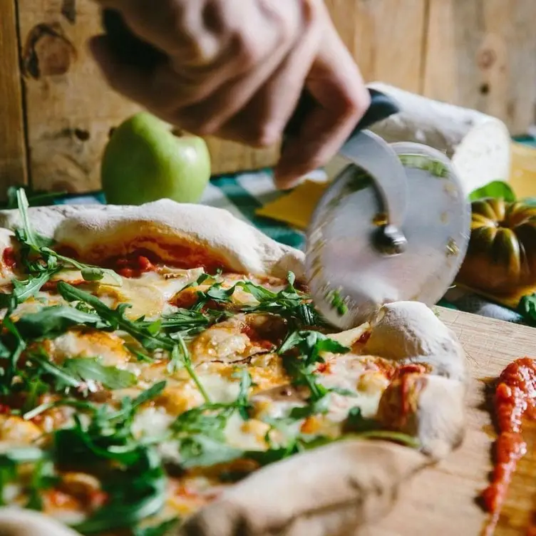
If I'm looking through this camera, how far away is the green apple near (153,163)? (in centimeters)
The distance between the lens and the green apple near (153,163) is 67.4 centimeters.
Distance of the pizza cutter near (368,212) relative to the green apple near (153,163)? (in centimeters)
The 3D distance between the green apple near (153,163) and the pizza cutter near (368,212) comes to 21.7 centimeters.
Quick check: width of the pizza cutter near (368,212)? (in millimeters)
The width of the pizza cutter near (368,212) is 79 millimeters.
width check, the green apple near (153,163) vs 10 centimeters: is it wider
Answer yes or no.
No
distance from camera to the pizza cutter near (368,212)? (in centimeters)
In camera coordinates, the pizza cutter near (368,212) has a depth of 48.9 centimeters.
